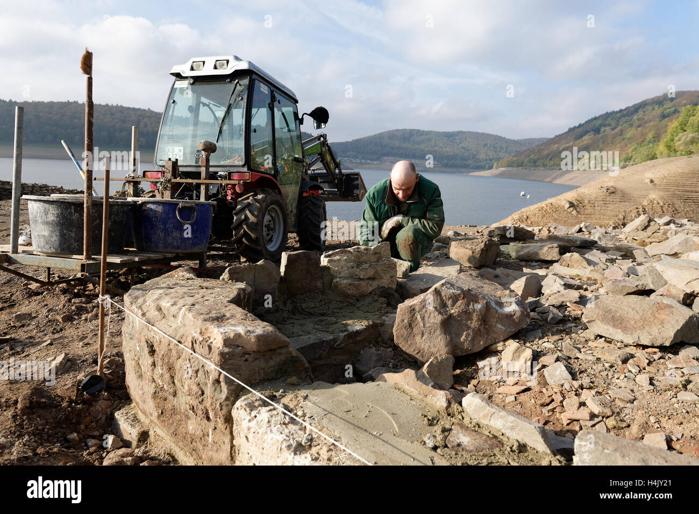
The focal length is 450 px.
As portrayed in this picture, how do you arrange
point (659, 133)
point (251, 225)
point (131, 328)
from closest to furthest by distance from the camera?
point (131, 328) < point (251, 225) < point (659, 133)

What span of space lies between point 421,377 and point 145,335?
165 cm

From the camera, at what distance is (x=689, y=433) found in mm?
2230

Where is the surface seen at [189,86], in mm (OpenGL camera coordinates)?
(-2139, 2280, -6039)

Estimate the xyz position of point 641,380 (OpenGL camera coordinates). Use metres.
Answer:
(1.75, -0.74, -2.71)

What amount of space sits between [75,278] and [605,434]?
4361mm

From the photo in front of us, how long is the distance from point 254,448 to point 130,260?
8.41 feet

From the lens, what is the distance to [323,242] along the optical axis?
7.29m

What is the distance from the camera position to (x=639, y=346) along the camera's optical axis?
3102 millimetres

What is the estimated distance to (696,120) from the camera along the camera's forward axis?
92.1 ft

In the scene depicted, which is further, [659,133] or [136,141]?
[659,133]

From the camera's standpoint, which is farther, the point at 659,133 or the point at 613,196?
the point at 659,133

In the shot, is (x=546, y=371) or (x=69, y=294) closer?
(x=546, y=371)

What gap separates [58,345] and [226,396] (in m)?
2.25

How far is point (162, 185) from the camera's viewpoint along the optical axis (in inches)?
209

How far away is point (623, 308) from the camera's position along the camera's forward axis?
325 cm

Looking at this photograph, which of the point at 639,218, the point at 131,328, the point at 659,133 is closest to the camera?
the point at 131,328

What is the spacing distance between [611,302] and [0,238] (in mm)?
9489

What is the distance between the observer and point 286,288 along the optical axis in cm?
397

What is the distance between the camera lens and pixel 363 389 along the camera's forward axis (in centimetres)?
233

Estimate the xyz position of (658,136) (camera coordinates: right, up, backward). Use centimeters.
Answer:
(4840, 1879, -7075)

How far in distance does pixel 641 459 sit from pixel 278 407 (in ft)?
4.87

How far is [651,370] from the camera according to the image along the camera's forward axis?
9.29ft
